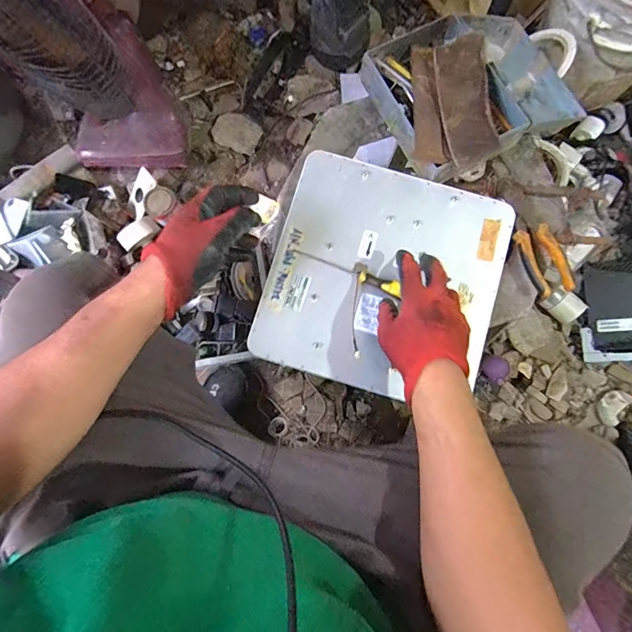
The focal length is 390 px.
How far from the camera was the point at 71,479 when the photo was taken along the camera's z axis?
374mm

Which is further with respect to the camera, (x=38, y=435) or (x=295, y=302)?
(x=295, y=302)

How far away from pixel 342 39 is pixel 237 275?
25.06 inches

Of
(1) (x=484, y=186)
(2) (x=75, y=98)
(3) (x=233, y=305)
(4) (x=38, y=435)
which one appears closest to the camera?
(4) (x=38, y=435)

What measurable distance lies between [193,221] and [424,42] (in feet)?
1.612

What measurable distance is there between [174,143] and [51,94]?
0.340 m

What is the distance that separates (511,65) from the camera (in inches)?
21.81

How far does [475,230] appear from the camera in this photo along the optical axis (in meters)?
0.545

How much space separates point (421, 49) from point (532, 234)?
0.326m

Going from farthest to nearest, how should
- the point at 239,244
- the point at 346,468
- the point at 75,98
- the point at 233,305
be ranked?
the point at 75,98 > the point at 233,305 > the point at 239,244 > the point at 346,468

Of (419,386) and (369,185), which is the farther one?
(369,185)

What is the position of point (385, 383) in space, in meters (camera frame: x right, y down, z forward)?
(0.092, 0.089, 0.519)

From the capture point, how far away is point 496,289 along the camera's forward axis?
53.4cm

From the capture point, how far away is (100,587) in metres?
0.236

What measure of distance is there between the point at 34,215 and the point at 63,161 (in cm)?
14.9

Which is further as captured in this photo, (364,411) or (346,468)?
(364,411)

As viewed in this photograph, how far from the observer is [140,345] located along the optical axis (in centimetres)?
38.5

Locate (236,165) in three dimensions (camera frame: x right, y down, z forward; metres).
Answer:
(-0.198, -0.375, 0.976)

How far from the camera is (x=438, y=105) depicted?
1.787ft

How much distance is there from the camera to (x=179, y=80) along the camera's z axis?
3.503 ft

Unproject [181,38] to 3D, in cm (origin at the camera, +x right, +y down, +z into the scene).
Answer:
(-38.5, -79.4, 112.0)

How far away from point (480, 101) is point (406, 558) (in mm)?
558

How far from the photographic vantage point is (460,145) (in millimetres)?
525
